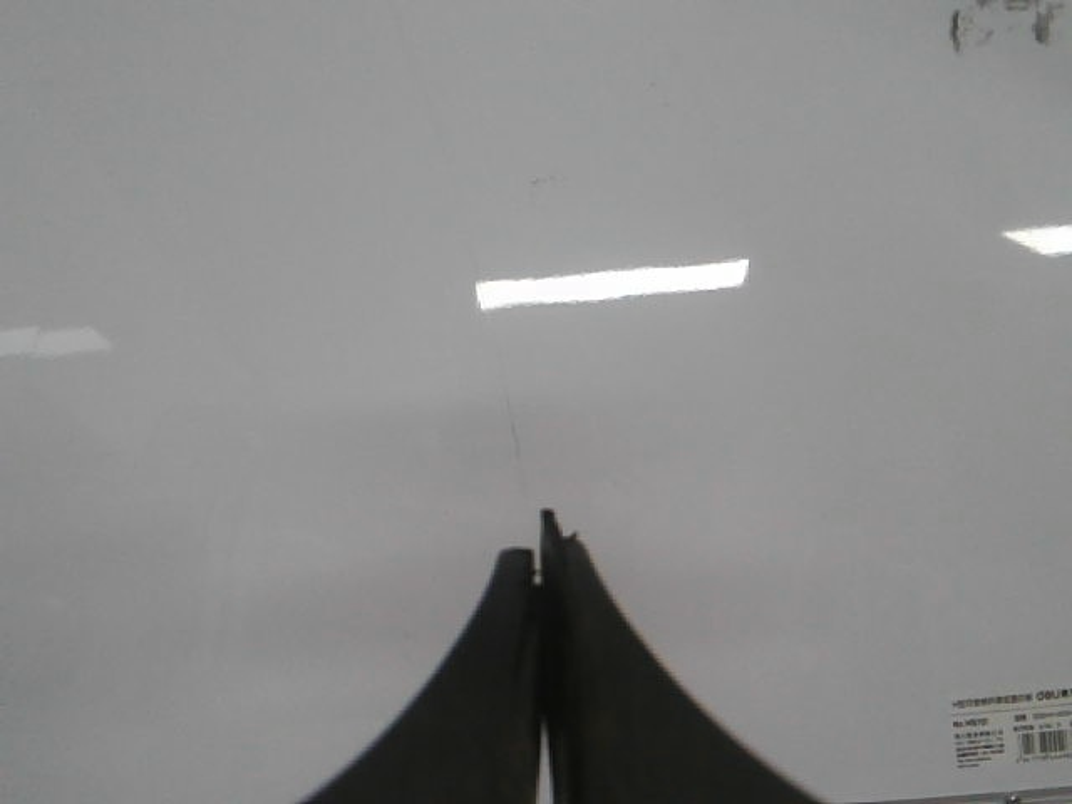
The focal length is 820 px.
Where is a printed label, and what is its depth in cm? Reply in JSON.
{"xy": [1005, 731], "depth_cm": 31.9}
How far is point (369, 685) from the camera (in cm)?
32.9
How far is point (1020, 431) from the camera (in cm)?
31.2
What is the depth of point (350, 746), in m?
0.328
